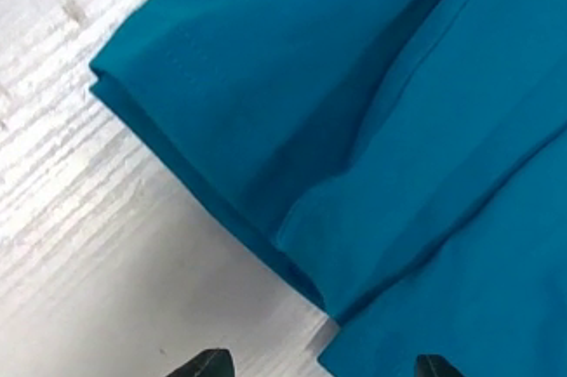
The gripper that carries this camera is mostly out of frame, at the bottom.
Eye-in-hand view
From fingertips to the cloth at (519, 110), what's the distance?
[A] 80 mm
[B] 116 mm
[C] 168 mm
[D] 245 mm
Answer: [B] 116 mm
